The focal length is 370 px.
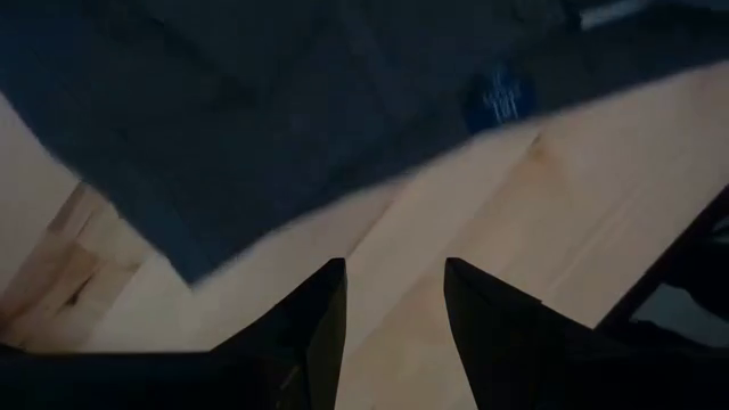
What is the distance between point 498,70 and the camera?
197mm

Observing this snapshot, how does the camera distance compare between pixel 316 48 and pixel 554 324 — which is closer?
pixel 554 324

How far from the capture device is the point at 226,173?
0.624ft

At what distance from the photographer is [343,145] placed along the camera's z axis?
19.5 cm

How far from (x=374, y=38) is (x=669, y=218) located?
0.252 meters

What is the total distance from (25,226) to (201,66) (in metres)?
0.118

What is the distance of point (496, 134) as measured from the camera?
220mm

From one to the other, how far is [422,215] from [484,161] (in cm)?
5.0

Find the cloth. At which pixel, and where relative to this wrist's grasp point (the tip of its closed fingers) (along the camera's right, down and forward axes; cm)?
(286, 104), offset (-5.1, -7.1, 7.5)

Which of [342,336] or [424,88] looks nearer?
[342,336]

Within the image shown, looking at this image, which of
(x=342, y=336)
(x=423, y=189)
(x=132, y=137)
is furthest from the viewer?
(x=423, y=189)

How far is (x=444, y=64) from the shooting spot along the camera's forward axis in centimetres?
19.1

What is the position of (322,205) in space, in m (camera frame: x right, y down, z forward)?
(-0.025, -0.002, 0.207)

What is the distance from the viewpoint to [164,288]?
204 millimetres

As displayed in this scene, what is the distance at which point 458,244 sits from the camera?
0.236m

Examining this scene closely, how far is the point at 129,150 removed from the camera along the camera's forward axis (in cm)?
17.7

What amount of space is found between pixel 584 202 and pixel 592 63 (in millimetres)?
89

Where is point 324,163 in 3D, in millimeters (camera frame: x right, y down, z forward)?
(-23, -24, 196)
